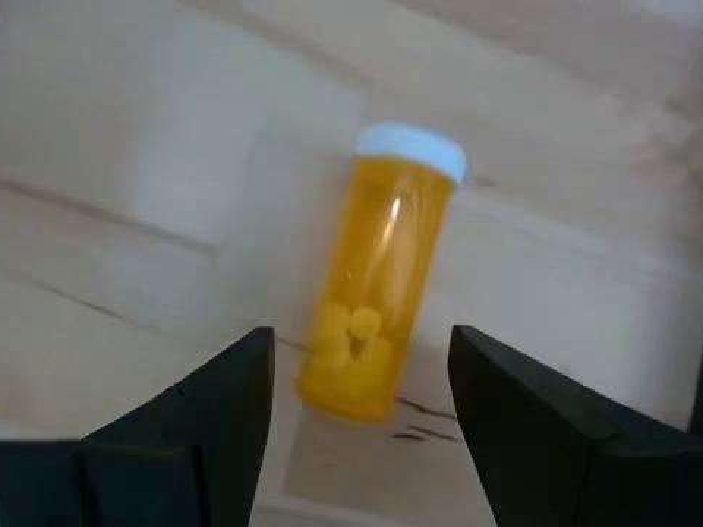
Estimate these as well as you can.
> distance from camera to the orange bottle at x=380, y=286 in millimeters? Roughly is fine.
109 mm
> distance from camera to point x=544, y=334 in millimeters? Roughly is fine.
132 mm
> distance from camera to point x=653, y=273 in millimeters? Roughly is fine.
141 mm
> distance from camera to point x=381, y=393 in millimeters? Roughly is fine.
107 mm
> distance from camera to point x=683, y=369 in millimeters? Roughly is fine.
141 mm
> distance from camera to point x=697, y=432 in millimeters? Roughly is fine.
139 mm
